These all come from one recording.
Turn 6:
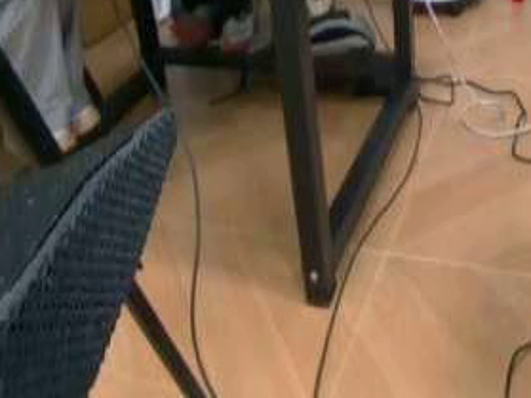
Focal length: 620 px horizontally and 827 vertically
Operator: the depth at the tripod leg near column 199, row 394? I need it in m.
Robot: 0.83 metres
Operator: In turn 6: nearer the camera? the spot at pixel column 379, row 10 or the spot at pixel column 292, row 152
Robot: the spot at pixel column 292, row 152
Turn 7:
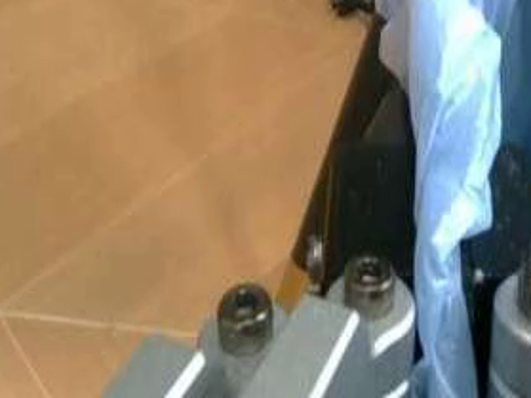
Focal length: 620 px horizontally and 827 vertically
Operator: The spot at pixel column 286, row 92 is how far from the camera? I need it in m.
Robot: 0.85 metres
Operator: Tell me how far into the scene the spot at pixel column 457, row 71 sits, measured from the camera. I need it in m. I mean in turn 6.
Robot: 1.94 metres
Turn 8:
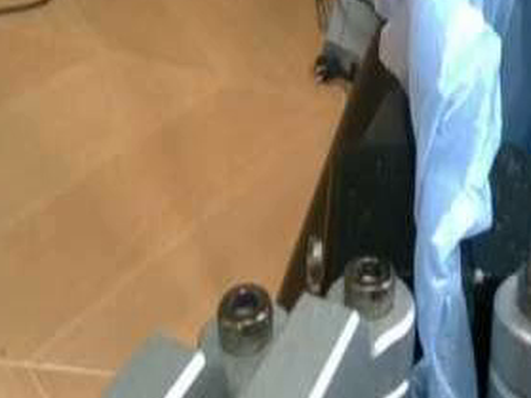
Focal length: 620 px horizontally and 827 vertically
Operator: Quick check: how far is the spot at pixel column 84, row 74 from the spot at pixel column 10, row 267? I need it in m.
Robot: 0.26 metres
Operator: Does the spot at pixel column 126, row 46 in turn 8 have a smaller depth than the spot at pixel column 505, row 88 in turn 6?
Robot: yes
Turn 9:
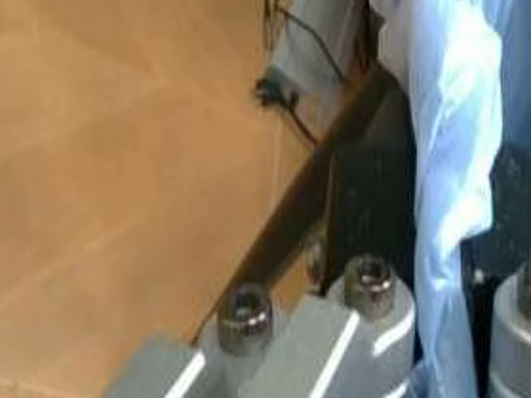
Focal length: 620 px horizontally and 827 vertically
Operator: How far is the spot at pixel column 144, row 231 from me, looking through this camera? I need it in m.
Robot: 0.92 metres
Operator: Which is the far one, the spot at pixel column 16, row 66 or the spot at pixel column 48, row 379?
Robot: the spot at pixel column 16, row 66
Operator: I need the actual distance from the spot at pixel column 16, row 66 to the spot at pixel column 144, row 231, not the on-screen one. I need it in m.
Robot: 0.26 metres
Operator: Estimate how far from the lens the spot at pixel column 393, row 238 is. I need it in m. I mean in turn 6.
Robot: 1.39 metres
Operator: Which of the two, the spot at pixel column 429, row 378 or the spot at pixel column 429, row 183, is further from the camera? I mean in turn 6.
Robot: the spot at pixel column 429, row 183
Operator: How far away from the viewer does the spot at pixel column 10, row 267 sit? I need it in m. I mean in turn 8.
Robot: 0.84 metres
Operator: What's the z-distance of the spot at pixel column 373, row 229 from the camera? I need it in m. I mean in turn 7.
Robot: 0.10 metres
